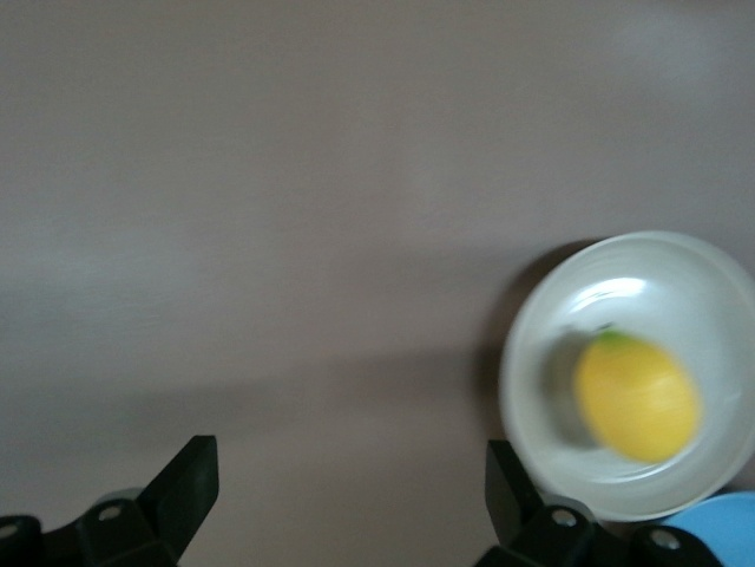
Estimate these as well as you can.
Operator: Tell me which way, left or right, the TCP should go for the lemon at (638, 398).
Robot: Right.
